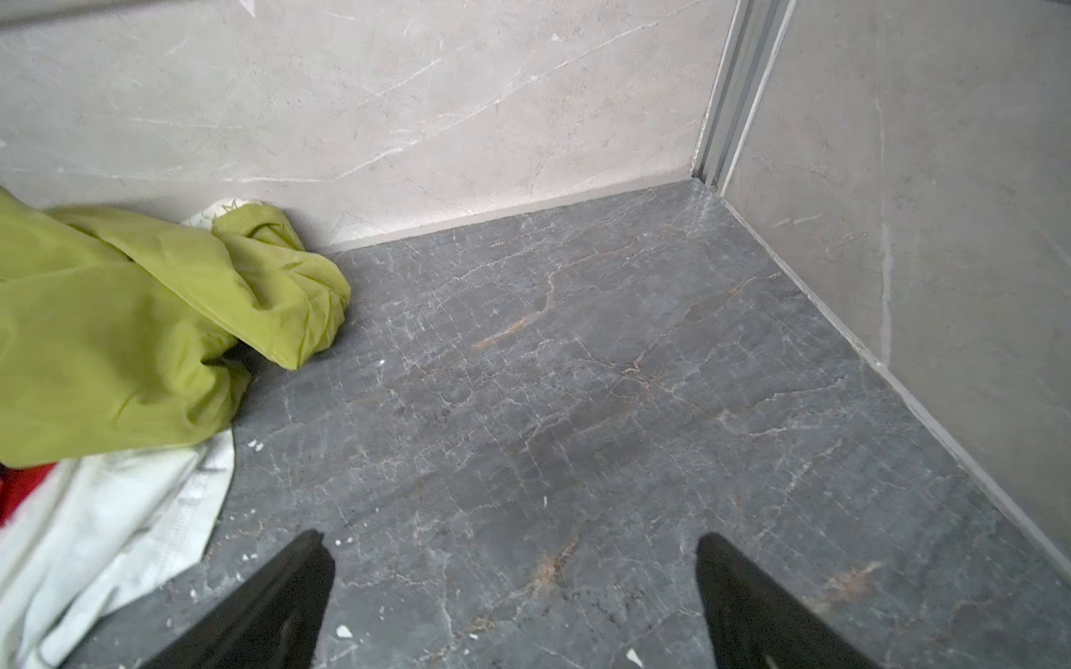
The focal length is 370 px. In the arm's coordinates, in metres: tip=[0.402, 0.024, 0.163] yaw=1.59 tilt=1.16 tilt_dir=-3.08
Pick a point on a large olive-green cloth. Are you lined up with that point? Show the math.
Large olive-green cloth: at (131, 296)
Where the gripper would land, going straight down: (536, 611)
Offset right in the picture ≈ -0.267 m
Offset up in the picture ≈ 0.165 m
Picture right, in the arm's axes = (cos(yaw), sin(yaw)) = (cos(1.59), sin(1.59)) = (-0.019, 1.000)
Picture up, in the arm's axes = (-sin(yaw), cos(yaw)) = (-1.000, -0.019)
Move = offset right × picture right + offset up × picture up = -0.267 × (-0.019, 1.000) + 0.165 × (-1.000, -0.019) = (-0.160, -0.270) m
Target = tip + move = (0.402, 0.024) + (-0.160, -0.270) = (0.242, -0.246) m
Distance to move = √((-0.160)² + (-0.270)²) = 0.314 m
Lined up (within 0.02 m)? 0.314 ≥ 0.02, so no
